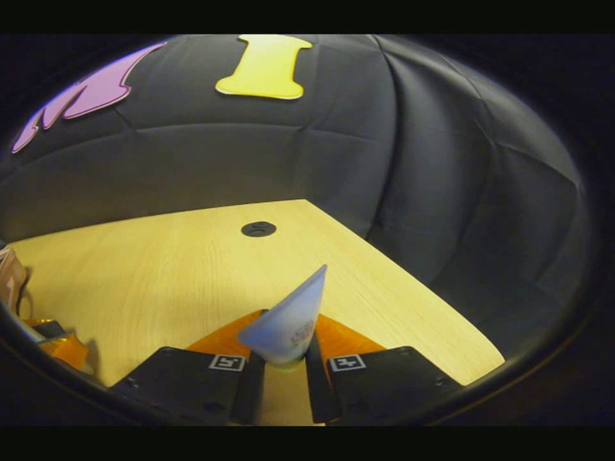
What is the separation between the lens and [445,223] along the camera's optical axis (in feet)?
1.725

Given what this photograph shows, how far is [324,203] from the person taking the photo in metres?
0.550

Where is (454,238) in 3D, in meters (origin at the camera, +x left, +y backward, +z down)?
(-0.461, -0.517, 0.024)

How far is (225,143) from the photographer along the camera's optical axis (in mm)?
335

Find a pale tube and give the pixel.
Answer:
(291, 319)

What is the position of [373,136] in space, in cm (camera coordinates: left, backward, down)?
(-19.5, -50.3, -30.1)

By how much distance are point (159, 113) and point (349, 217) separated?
58.4 centimetres

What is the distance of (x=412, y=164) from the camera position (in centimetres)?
53.8

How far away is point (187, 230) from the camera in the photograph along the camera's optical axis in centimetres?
31.0

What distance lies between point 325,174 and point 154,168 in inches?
15.32

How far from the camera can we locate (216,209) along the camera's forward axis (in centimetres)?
40.3

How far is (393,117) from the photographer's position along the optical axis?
19.77 inches

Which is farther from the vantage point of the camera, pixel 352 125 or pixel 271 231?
pixel 352 125

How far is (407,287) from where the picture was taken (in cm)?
22.5

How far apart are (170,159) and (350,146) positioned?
1.383ft

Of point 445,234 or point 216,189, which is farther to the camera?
point 445,234

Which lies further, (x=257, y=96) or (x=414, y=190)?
(x=414, y=190)

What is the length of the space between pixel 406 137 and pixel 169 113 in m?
0.615
